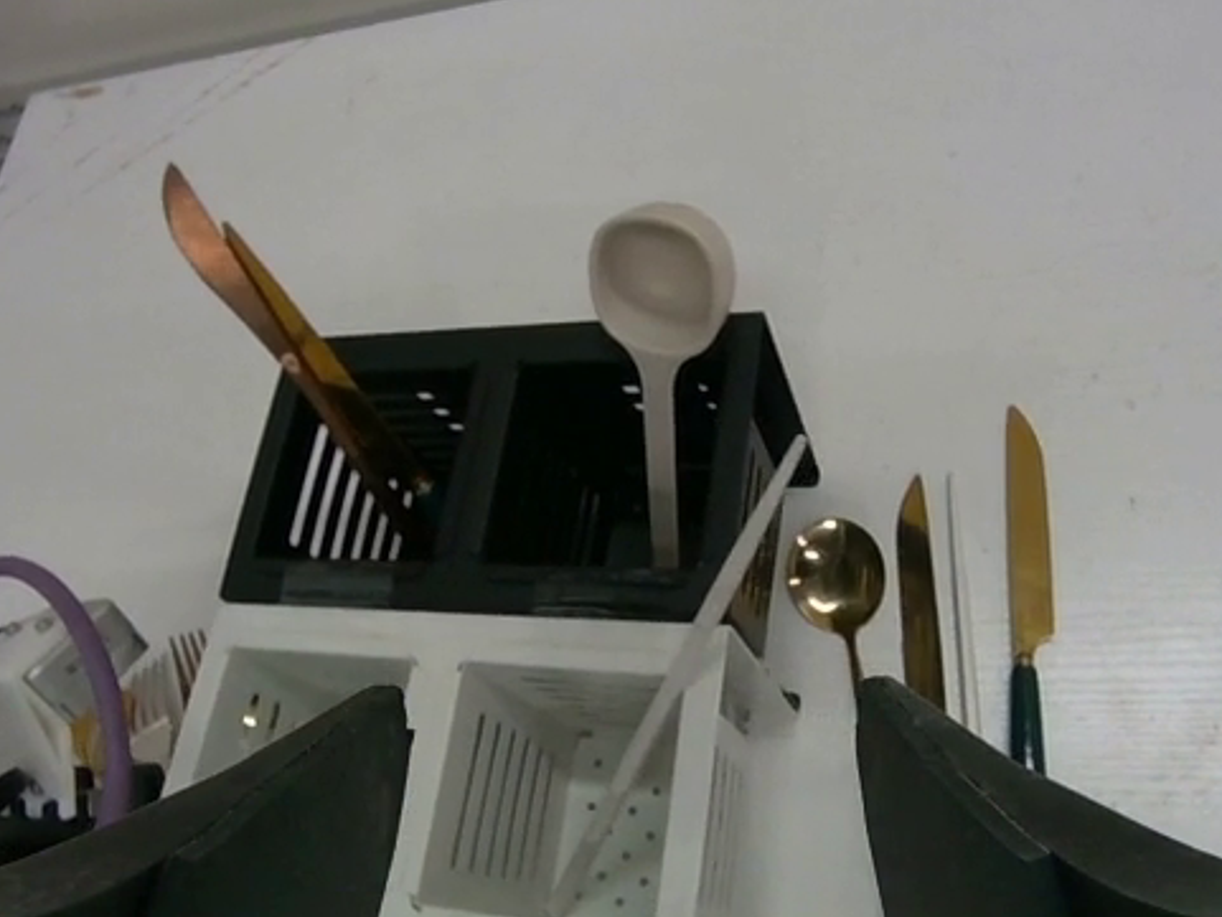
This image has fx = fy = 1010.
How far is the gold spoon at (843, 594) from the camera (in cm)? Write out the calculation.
Real size ≈ 3.8 cm
Endpoints: (809, 621), (882, 566)
Apparent size = √((882 - 809)² + (621 - 566)²) = 91 px
Distance from the camera = focal length × real size / apparent size = 1010 × 3.8 / 91 = 42.2 cm
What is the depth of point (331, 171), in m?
0.604
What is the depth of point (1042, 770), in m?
0.372
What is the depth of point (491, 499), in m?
0.334
